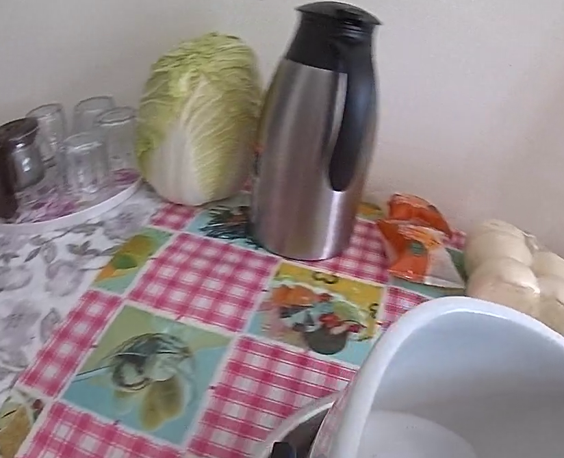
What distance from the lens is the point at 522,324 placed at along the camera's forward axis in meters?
0.10

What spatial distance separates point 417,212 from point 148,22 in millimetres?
481

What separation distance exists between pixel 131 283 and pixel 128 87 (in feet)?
1.23

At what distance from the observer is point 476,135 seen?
53.6cm

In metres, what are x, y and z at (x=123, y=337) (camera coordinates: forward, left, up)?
(0.355, 0.146, -0.092)

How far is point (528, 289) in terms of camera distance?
384 mm

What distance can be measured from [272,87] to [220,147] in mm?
95

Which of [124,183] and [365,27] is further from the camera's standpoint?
[124,183]

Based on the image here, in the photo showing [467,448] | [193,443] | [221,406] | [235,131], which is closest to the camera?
[467,448]

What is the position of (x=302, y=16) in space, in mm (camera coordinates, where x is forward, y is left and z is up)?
(370, -16, 209)

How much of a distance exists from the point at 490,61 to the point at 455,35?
0.06 metres

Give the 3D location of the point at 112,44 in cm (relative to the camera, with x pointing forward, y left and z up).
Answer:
(59.6, 26.7, 31.4)

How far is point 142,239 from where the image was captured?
1.553 feet

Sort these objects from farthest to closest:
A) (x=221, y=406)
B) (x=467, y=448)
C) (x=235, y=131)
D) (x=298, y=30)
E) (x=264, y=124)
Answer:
1. (x=235, y=131)
2. (x=264, y=124)
3. (x=298, y=30)
4. (x=221, y=406)
5. (x=467, y=448)

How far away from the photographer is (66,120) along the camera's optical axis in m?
0.61

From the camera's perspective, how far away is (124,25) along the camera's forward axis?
1.895 ft

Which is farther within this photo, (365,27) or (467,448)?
(365,27)

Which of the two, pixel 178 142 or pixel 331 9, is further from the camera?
pixel 178 142

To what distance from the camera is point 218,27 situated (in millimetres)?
555

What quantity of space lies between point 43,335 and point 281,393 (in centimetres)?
23.4

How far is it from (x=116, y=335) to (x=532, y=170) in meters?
0.57

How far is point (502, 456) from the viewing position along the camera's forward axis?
0.12 metres

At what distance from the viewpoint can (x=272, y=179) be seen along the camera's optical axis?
0.44 meters
